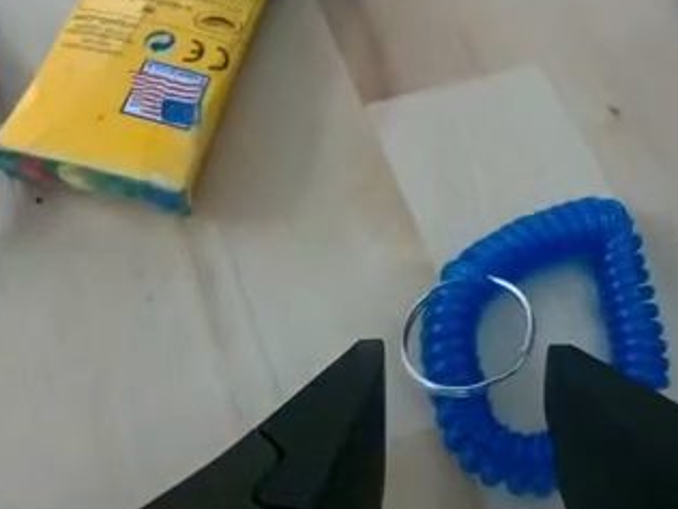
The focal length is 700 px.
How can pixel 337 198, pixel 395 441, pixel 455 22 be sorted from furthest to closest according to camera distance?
pixel 455 22, pixel 337 198, pixel 395 441

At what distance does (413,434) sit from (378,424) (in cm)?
3.5

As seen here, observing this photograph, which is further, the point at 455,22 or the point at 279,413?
the point at 455,22

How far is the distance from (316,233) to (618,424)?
3.02 inches

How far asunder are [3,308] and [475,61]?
0.11 meters

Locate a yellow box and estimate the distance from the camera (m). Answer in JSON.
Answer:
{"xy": [174, 31], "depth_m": 0.142}

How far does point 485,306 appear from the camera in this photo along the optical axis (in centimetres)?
12.8

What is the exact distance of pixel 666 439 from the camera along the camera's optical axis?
7.0 centimetres

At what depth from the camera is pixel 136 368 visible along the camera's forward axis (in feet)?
0.42

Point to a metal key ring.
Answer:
(462, 389)

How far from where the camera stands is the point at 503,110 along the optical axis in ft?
0.50

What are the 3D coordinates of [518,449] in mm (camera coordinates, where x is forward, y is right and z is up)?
(115, 30, -33)

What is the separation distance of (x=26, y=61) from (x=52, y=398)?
0.07m

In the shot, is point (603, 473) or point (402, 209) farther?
point (402, 209)

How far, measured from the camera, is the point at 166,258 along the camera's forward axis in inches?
5.37

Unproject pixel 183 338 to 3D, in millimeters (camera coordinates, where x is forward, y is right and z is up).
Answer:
(130, -28, -15)

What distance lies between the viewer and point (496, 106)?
0.15 m

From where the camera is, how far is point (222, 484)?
2.53 inches

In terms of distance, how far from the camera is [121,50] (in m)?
0.14
